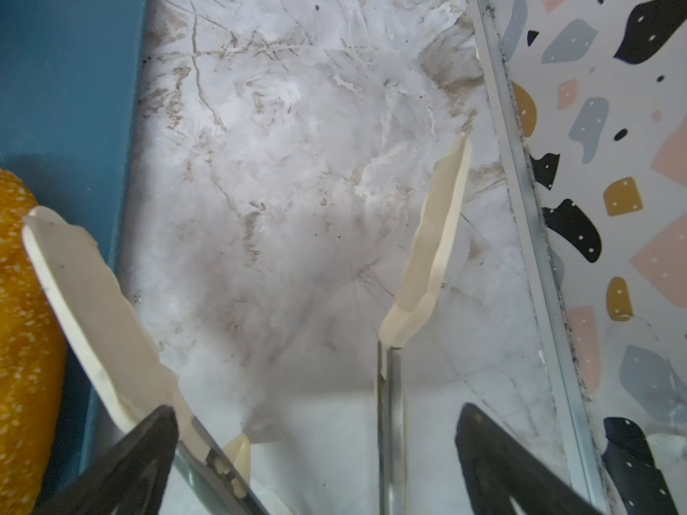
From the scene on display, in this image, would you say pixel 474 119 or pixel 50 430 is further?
pixel 474 119

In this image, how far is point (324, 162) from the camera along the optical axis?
180mm

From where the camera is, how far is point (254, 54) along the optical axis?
189mm

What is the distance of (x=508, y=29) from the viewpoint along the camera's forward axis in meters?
0.286

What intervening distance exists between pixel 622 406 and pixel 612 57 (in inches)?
8.35

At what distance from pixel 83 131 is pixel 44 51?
0.060 metres

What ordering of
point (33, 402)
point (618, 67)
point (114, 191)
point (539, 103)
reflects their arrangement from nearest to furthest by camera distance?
point (33, 402) → point (114, 191) → point (618, 67) → point (539, 103)

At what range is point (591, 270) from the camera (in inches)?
8.75

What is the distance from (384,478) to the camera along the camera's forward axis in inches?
5.76

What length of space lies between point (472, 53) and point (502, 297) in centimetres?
16.7

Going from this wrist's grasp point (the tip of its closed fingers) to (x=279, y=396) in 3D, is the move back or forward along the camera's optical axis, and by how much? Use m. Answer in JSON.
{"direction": "forward", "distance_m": 0.052}

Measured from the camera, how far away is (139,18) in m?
0.168

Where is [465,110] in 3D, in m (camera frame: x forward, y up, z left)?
(0.208, 0.095, -0.083)

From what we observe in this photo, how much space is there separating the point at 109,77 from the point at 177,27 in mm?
57

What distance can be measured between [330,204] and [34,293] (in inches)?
5.71

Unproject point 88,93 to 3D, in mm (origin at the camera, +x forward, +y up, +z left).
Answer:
(157, 92, 152)

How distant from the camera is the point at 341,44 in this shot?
0.203 meters

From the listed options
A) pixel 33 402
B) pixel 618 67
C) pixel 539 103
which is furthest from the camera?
pixel 539 103

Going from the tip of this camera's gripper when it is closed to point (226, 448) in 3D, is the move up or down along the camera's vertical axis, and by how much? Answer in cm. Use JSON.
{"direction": "down", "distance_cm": 3.6}

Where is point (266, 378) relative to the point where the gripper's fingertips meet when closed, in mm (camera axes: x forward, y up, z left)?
(52, -9, 30)

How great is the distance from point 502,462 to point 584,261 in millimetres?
204

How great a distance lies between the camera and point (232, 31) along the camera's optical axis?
190mm

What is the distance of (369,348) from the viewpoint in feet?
0.523

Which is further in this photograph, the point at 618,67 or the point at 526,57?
the point at 526,57

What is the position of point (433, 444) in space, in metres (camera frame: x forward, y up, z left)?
(0.155, -0.090, -0.045)

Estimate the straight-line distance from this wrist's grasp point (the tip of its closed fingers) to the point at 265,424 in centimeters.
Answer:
6.3

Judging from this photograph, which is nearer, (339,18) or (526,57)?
(339,18)
